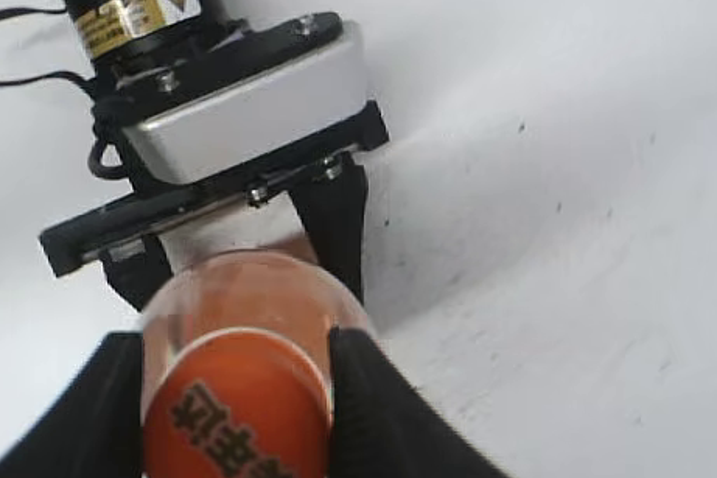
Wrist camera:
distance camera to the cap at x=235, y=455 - 107 millimeters
